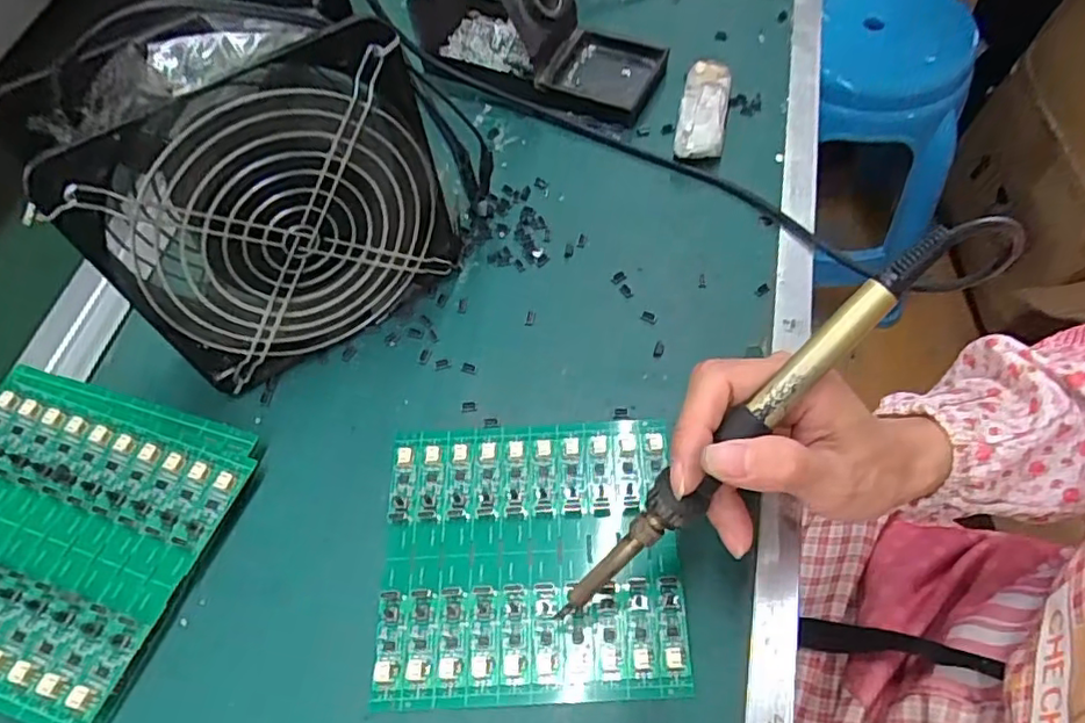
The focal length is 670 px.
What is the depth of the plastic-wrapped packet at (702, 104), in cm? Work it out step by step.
Edge pixels: (709, 59), (696, 160)
True span: about 6.6 cm
Span in pixels = sqrt((709 - 696)^2 + (160 - 59)^2) = 102 px
Depth = focal length * true span / span in pixels = 670 * 6.6 / 102 = 43.4 cm
